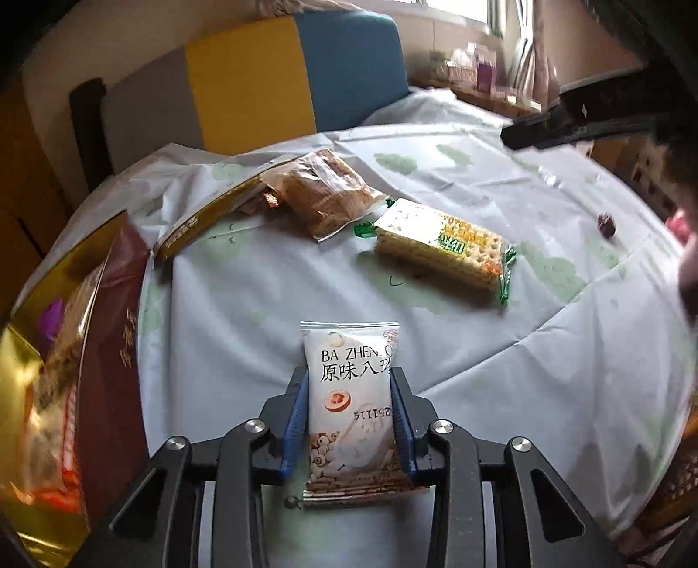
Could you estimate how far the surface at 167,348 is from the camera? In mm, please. about 146 mm
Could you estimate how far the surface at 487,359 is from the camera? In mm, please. about 127 mm
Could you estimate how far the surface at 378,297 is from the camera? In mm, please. about 157 mm
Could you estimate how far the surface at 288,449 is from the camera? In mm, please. about 68 mm
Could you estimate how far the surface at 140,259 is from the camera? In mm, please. about 174 mm
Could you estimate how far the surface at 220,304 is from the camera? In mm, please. about 159 mm
